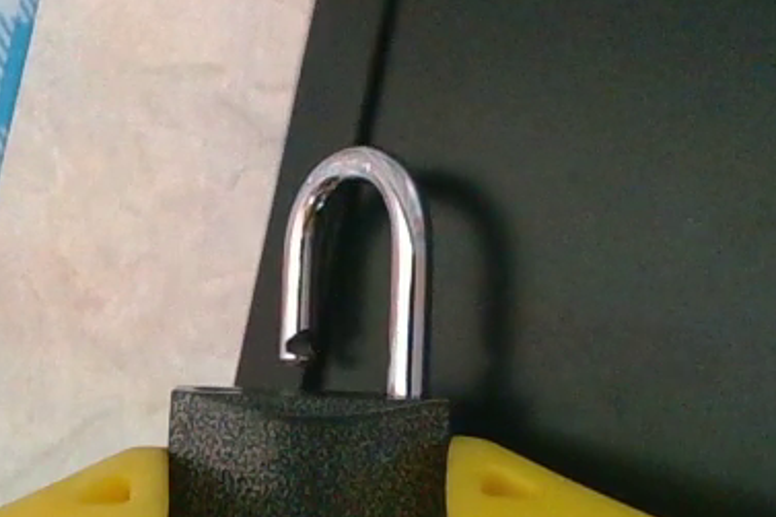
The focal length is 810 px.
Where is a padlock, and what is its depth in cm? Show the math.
Location: (307, 503)
Edges: (172, 410), (450, 416)
Size in the image = √((450 - 172)² + (416 - 410)²) = 278 px
Physical size ≈ 3.0 cm
Depth = focal length · physical size / size in the image = 810 · 3.0 / 278 = 8.7 cm
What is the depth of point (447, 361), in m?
0.106
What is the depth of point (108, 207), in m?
0.480
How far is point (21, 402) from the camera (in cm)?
50.9
